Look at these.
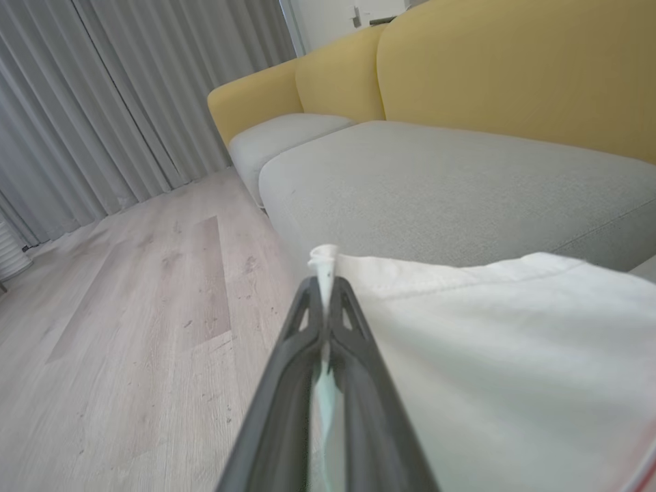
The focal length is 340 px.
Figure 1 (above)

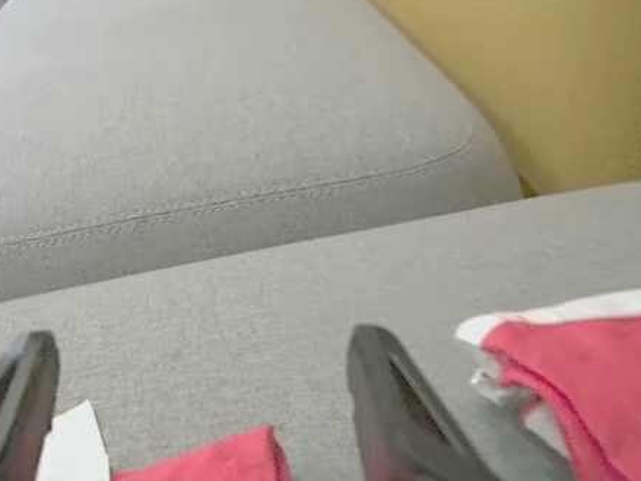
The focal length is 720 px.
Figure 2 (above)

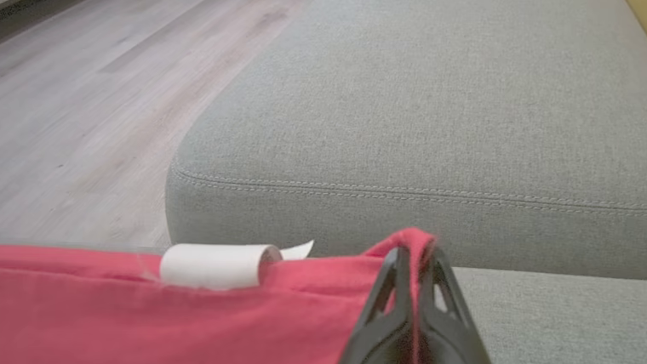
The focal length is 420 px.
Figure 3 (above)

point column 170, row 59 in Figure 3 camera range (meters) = 1.65
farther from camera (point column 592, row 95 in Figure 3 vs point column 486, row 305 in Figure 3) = point column 592, row 95 in Figure 3
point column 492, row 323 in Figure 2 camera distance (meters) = 0.20
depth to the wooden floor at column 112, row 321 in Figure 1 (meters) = 1.30
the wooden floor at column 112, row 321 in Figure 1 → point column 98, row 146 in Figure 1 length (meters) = 2.26
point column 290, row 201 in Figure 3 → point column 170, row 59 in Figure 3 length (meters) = 1.42
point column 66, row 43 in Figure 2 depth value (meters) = 0.76
